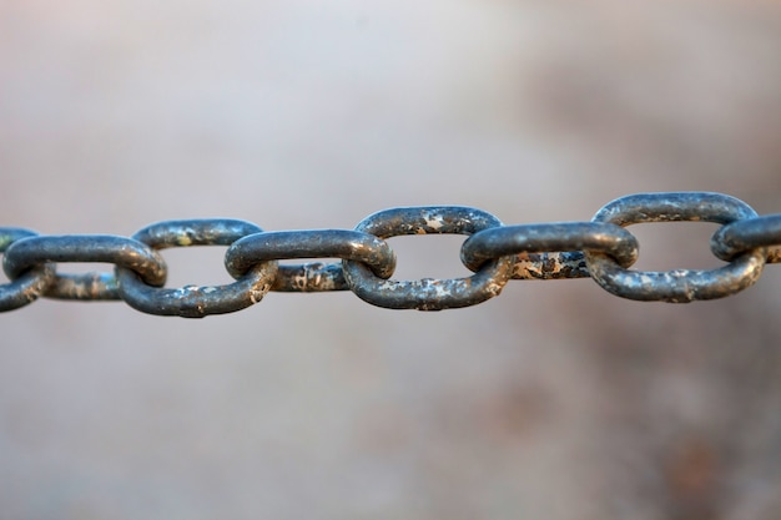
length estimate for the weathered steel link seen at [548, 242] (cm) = 5
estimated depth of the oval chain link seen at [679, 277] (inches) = 10
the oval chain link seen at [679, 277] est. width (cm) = 3
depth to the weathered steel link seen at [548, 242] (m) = 0.24
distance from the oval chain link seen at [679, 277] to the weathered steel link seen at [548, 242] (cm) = 4
